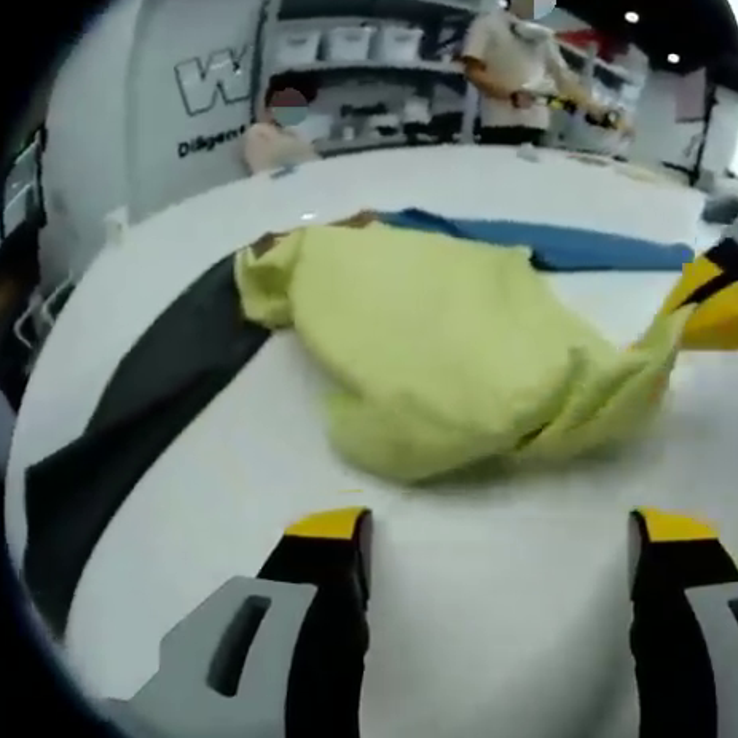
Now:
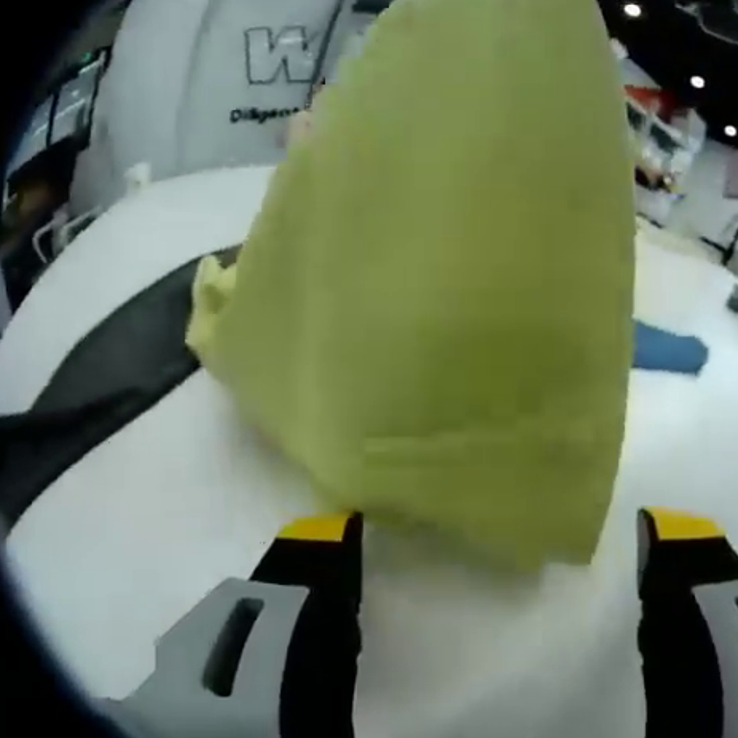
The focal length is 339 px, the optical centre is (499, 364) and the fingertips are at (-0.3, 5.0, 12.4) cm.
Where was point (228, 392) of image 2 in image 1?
[310, 346]
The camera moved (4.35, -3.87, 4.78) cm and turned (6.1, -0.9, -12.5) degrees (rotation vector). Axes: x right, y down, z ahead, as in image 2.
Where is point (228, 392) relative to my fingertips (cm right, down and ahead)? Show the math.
Same point in image 1: (310, 346)
Lens distortion: too large to triangulate
Estimated depth ≈ 15.2 cm
Right of the camera ≈ -16.0 cm
Down from the camera ≈ 1.7 cm
Offset = (right, down, depth) - fingertips = (-16.0, 1.7, 15.2) - (-0.3, 5.0, 12.4) = (-15.7, -3.3, 2.8) cm
Between the fingers? no
